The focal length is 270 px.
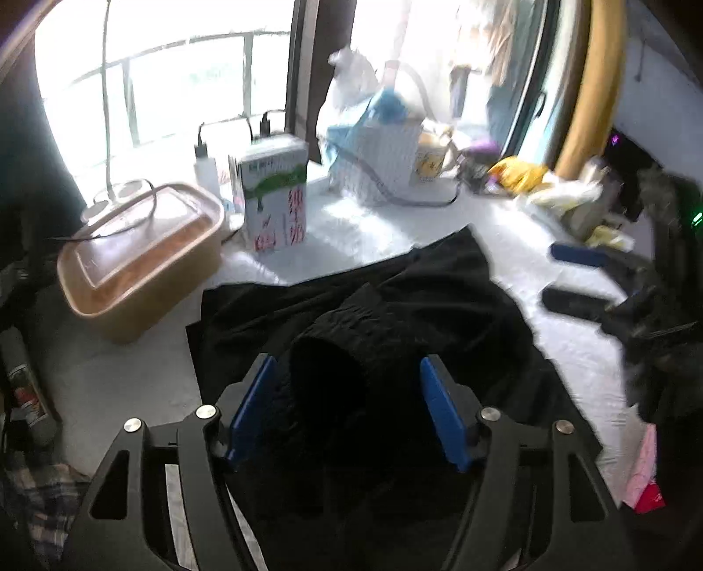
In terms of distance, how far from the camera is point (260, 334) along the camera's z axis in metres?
0.181

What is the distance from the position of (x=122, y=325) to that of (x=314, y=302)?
15.6 centimetres

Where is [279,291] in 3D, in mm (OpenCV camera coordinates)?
(-54, 0, 205)

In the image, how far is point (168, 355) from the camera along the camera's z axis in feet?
0.566

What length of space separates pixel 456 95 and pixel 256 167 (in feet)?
6.420

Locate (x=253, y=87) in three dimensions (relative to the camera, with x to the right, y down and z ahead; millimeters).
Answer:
(-609, -1307, 1273)

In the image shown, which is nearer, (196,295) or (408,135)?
(196,295)

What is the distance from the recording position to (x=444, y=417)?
79mm

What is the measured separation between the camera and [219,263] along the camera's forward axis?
0.777ft

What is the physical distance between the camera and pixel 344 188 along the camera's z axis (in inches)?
13.06

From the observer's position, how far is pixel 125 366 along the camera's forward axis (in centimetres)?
15.5

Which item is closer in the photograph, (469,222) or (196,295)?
(196,295)

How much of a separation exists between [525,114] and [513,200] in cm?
59.8

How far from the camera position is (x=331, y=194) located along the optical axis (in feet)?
1.125

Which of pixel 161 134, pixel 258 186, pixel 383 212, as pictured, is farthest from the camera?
pixel 161 134

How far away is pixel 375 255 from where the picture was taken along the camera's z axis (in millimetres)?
273

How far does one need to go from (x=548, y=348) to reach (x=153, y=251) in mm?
368
